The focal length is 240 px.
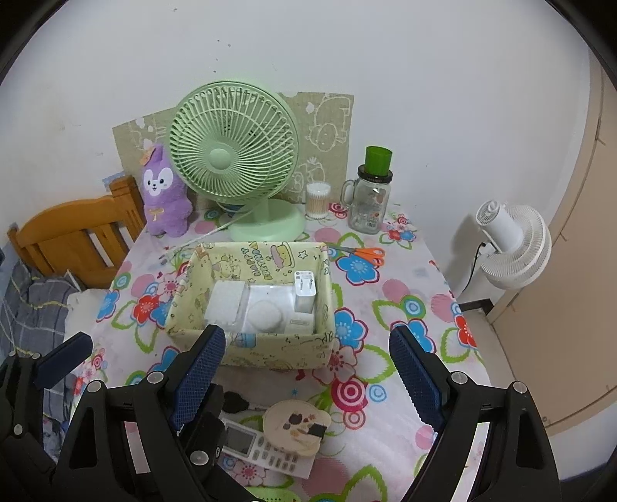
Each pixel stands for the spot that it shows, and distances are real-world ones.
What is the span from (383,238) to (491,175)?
49.9 cm

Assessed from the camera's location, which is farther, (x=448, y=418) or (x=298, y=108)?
(x=298, y=108)

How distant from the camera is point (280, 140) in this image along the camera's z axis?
0.968ft

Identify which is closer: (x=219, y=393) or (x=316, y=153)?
(x=219, y=393)

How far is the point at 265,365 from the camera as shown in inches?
11.38

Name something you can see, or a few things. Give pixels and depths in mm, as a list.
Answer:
- remote [265,450]: 211 mm
- yellow box [270,349]: 247 mm

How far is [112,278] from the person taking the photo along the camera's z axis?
679 millimetres

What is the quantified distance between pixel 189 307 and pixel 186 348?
0.056m

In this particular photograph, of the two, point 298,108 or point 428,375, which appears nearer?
point 428,375

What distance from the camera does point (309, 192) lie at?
0.514 metres

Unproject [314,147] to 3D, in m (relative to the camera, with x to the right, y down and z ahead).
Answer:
(0.019, -0.274, 0.510)

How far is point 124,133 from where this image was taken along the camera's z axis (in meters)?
0.395

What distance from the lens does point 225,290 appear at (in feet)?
1.161

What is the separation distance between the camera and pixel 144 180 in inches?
17.32

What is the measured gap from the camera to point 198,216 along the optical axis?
1.853 feet

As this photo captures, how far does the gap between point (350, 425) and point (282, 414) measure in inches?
3.47

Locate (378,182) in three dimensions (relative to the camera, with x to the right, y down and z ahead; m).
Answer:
(0.137, -0.158, 0.423)

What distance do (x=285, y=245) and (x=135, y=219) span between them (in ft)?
1.619
